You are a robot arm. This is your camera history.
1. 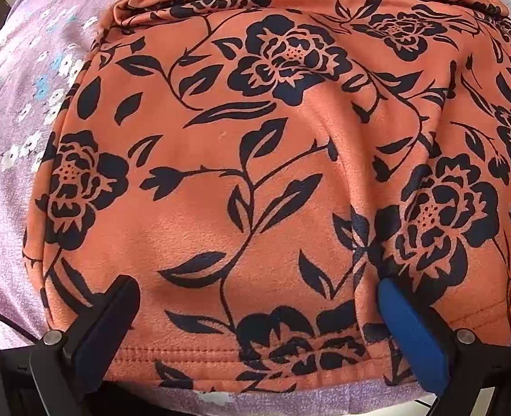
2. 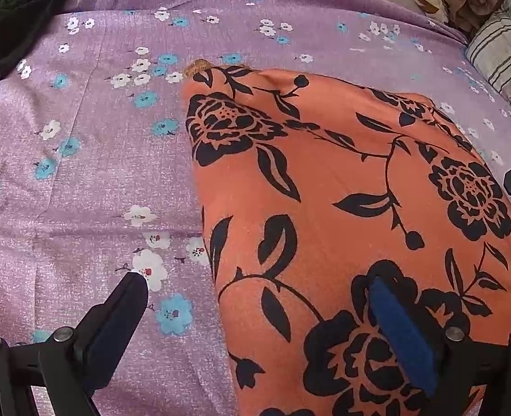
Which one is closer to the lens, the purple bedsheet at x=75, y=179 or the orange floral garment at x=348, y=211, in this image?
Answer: orange floral garment
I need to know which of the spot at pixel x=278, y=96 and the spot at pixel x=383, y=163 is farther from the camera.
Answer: spot at pixel x=278, y=96
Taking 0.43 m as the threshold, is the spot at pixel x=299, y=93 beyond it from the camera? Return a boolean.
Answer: false
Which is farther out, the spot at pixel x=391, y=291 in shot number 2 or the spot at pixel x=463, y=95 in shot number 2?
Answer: spot at pixel x=463, y=95 in shot number 2
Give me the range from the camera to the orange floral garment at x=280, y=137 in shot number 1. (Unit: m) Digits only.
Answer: 0.137
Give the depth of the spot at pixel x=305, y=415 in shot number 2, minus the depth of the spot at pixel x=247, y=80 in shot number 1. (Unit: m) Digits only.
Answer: -0.071
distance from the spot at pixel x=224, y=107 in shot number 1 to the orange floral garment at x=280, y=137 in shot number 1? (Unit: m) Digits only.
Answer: 0.036
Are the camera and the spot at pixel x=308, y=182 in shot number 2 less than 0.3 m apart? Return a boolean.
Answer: true
